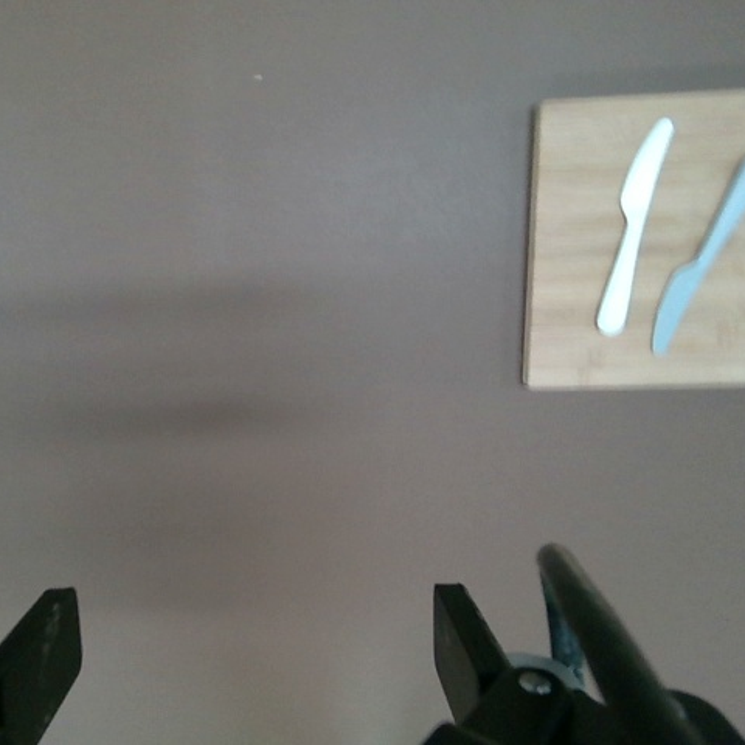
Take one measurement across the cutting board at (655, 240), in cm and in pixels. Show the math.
Real span ≈ 23.9 cm
Opposite edges: (655, 95), (655, 385)
Span in pixels = 385 - 95 = 290 px
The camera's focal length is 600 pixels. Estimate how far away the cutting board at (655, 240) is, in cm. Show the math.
Distance = focal length × real span / span in pixels = 600 × 23.9 / 290 = 49.4 cm
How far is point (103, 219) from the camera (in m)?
0.527
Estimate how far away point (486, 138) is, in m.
0.498
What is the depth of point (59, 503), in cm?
58.9
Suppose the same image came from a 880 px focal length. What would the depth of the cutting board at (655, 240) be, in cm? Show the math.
Distance = focal length × real span / span in pixels = 880 × 23.9 / 290 = 72.5 cm
